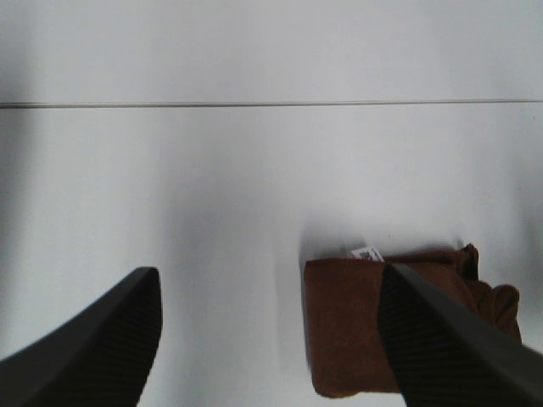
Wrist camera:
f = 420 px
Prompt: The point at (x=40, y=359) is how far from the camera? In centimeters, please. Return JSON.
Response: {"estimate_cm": 7.3}

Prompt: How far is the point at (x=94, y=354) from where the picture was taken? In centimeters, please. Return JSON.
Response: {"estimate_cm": 7.8}

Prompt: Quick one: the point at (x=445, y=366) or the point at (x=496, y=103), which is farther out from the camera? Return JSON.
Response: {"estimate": "point at (x=496, y=103)"}

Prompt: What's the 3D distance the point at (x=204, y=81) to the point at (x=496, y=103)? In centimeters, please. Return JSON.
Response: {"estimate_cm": 28.2}

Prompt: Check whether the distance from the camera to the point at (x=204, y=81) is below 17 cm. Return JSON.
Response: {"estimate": false}

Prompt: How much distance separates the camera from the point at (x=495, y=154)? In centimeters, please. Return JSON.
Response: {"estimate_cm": 39.8}

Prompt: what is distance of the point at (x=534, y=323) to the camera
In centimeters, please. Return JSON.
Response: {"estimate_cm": 37.2}

